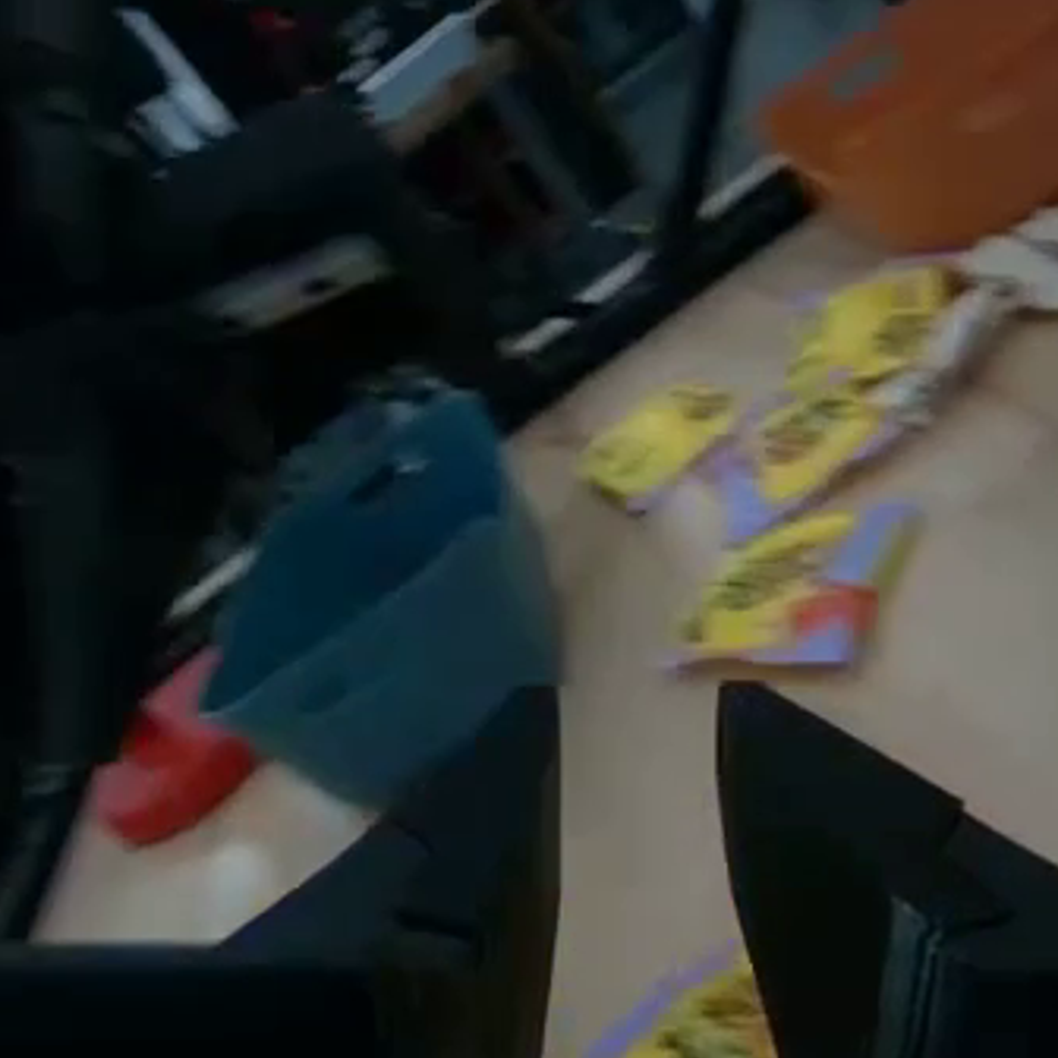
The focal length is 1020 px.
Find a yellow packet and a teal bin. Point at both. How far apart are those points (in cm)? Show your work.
Yellow packet: pixel (669, 432), depth ≈ 50.6 cm
Teal bin: pixel (388, 628), depth ≈ 36.7 cm
Offset across the image ≈ 14.8 cm
Depth offset = 50.6 - 36.7 = 13.9 cm
Total distance = √(offset across the image² + depth offset²) = √(14.8² + 13.9²) = 20.3 cm
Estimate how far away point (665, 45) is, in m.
5.168
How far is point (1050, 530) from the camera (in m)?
0.309
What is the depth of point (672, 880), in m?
0.295
